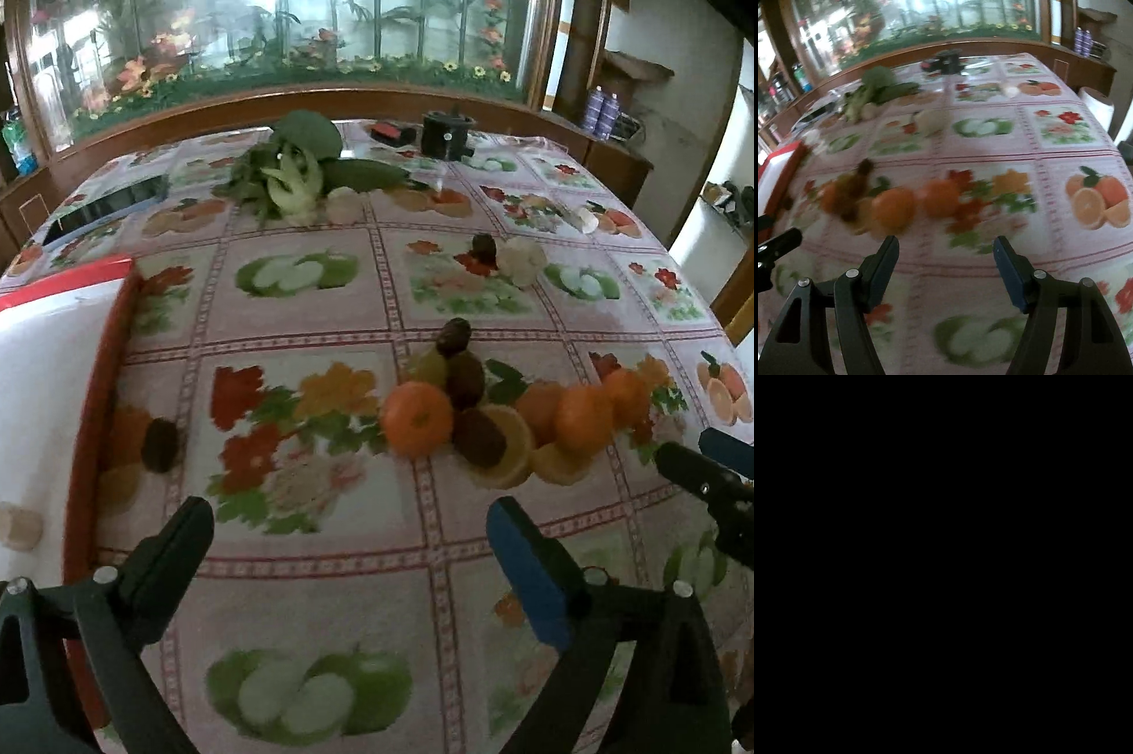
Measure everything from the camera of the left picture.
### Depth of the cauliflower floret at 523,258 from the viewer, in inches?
9.1 inches

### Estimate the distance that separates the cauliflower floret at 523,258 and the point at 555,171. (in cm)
31.7 centimeters

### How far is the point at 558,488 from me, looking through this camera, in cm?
16.2 centimeters

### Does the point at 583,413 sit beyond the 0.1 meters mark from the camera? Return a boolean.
true

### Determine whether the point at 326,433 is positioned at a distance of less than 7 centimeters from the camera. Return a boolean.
false

